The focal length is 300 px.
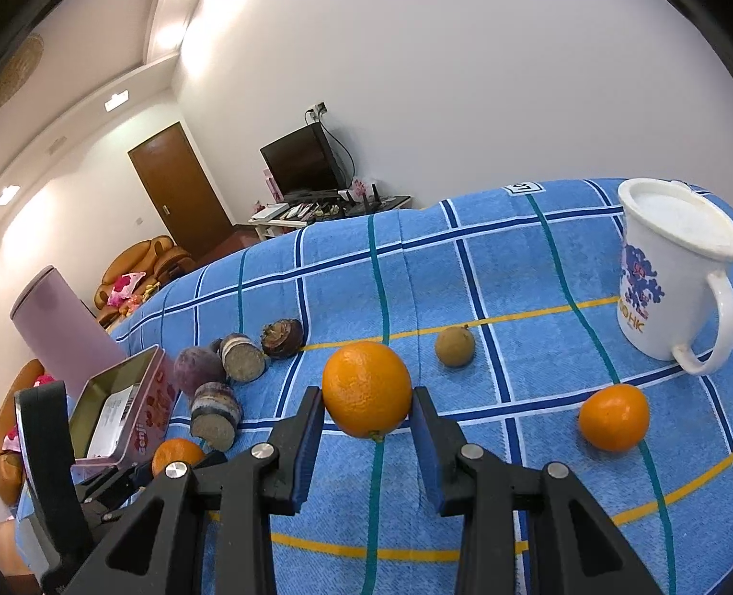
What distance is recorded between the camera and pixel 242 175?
2.912 meters

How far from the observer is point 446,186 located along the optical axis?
1313 millimetres

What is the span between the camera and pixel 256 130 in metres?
2.145

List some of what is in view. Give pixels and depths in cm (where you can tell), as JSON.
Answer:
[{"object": "small tan longan", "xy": [454, 346], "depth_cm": 18.3}, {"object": "pink cylinder", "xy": [59, 325]}, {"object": "white mug", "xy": [672, 277]}]

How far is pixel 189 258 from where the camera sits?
2975mm

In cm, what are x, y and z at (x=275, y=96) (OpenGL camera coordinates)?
(-64.4, 146.4, -169.4)

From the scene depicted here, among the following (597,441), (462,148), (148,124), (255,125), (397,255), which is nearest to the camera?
(597,441)

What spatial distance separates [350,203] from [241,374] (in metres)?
1.448

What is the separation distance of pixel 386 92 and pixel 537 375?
1450 millimetres

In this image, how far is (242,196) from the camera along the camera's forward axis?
3.277 metres

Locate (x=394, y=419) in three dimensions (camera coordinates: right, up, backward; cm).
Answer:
(1.0, -4.6, -10.4)

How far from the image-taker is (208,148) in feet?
10.401

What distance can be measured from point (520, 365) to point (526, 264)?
0.091 m

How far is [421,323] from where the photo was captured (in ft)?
0.773

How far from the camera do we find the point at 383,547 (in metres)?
0.109

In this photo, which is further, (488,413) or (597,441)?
(488,413)

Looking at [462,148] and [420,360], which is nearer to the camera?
[420,360]

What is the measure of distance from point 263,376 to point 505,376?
20.0cm
